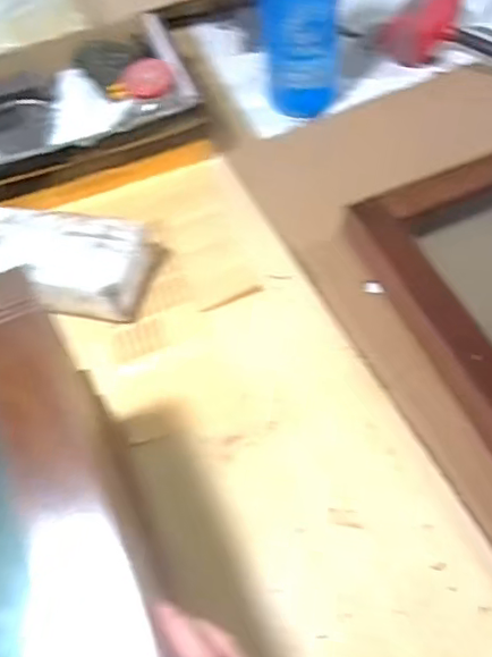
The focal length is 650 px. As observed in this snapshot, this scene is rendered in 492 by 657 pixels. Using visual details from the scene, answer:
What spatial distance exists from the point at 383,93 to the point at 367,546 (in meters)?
0.66

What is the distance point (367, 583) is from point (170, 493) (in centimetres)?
19.8

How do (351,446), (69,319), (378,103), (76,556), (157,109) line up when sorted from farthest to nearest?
1. (378,103)
2. (157,109)
3. (69,319)
4. (351,446)
5. (76,556)

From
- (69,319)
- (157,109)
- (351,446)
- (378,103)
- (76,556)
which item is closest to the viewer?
(76,556)

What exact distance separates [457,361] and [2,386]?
42.0cm

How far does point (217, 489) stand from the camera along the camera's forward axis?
0.61 metres

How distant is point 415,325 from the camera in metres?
0.67

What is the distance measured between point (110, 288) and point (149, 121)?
0.810ft

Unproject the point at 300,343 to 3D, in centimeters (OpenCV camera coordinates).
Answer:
(6.0, 1.7, 69.0)

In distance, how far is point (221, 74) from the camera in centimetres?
102.6

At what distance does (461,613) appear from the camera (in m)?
0.52

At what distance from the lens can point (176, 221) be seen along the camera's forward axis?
0.82 meters

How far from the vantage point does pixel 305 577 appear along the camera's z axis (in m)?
0.56

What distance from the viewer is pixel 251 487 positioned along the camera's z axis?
0.61m

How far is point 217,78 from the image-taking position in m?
1.00

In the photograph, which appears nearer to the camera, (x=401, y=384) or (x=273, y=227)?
(x=401, y=384)

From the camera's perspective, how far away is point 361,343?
701 mm

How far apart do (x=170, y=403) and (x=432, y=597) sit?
310mm

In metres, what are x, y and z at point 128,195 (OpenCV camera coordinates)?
(-0.148, -0.167, 0.838)

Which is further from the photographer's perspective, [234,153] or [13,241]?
[234,153]

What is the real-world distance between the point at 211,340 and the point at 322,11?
1.507 ft

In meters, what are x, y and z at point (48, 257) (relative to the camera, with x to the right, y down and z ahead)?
(-0.218, -0.077, 0.730)

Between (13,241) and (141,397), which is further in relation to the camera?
(13,241)
